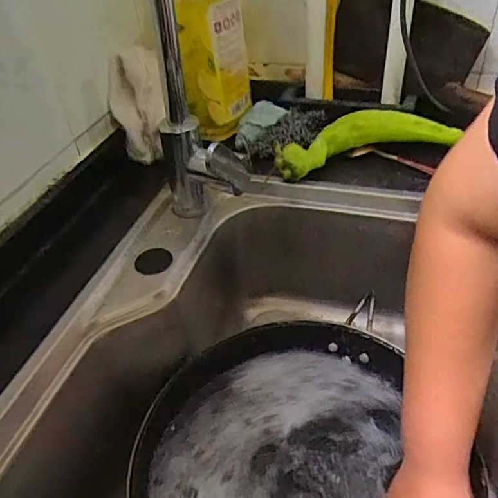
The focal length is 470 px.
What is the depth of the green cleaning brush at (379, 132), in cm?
60.0
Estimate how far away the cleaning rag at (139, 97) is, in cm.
61.9
